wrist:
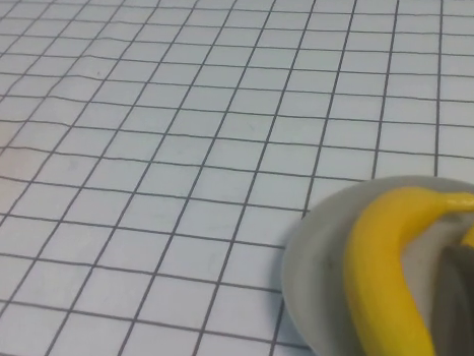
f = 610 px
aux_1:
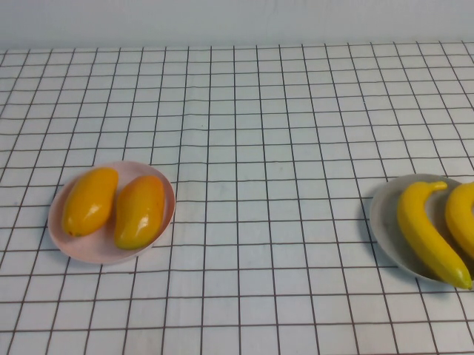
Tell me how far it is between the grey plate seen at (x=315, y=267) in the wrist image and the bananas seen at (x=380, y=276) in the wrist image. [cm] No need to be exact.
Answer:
8
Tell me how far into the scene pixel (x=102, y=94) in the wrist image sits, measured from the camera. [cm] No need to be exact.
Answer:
62
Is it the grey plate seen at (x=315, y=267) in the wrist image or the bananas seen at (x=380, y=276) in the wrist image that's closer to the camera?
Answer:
bananas
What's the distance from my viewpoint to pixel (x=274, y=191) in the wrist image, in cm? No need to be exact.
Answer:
50
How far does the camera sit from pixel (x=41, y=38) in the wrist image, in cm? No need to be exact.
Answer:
72
